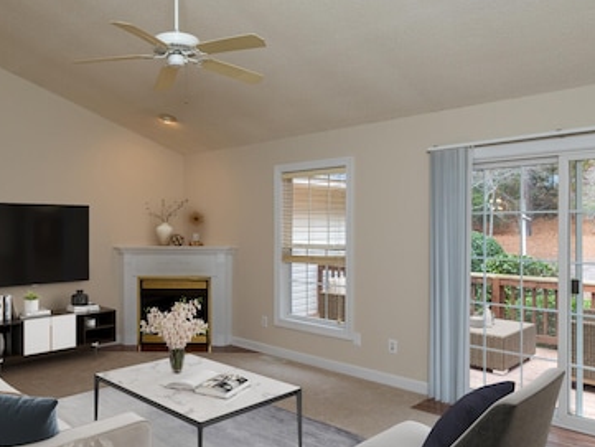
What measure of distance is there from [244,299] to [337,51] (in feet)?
10.8

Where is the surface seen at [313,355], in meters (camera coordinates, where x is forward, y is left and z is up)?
(5.45, -0.15, -1.37)

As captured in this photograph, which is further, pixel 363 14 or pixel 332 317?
pixel 332 317

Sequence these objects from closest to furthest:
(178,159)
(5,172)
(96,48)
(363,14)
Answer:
(363,14), (96,48), (5,172), (178,159)

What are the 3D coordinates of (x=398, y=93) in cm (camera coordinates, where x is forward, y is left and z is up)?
(436, -79, 105)

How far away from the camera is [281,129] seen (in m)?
5.49

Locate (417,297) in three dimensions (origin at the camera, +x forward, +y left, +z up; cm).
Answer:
(467, -102, -64)

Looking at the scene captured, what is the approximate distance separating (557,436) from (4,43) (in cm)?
559

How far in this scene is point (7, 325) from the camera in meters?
4.84

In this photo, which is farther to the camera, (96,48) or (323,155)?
(323,155)

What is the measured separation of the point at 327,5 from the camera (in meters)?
3.40

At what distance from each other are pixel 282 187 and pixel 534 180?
2.52 metres

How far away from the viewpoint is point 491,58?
12.1 feet

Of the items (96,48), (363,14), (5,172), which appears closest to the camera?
(363,14)

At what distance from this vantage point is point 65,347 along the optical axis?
17.2 feet

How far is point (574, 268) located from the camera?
400 centimetres

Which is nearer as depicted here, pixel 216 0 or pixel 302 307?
pixel 216 0

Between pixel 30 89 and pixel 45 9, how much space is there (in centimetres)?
178

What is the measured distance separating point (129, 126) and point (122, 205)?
0.97 metres

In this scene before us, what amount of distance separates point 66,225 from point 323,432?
12.1 ft

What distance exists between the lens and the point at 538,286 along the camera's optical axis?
4171 mm

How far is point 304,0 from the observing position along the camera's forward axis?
339cm

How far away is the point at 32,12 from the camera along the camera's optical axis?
13.1 feet
